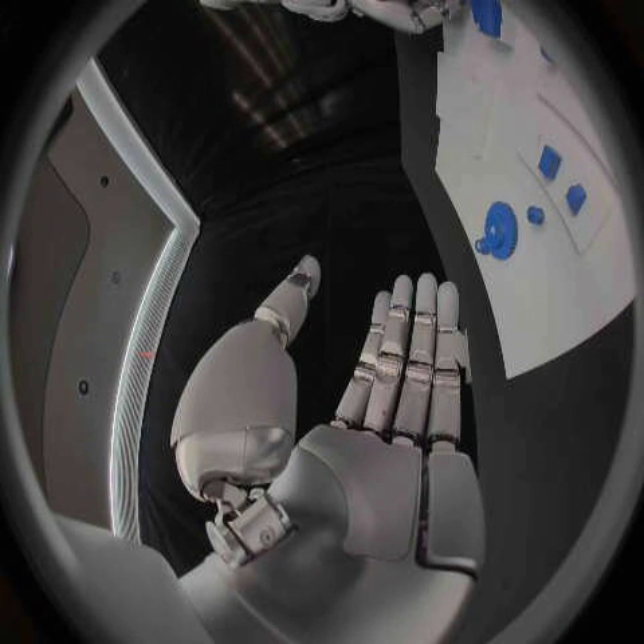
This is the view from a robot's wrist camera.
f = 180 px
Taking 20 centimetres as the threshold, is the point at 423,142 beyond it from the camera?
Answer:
Yep.
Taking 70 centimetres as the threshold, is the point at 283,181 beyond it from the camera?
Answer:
Yep.
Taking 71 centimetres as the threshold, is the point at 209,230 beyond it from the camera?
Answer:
Yep.
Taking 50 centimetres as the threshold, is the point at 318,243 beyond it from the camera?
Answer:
Yep.
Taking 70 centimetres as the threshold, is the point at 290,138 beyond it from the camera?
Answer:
Yep.
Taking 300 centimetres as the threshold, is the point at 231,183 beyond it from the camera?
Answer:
Nope.
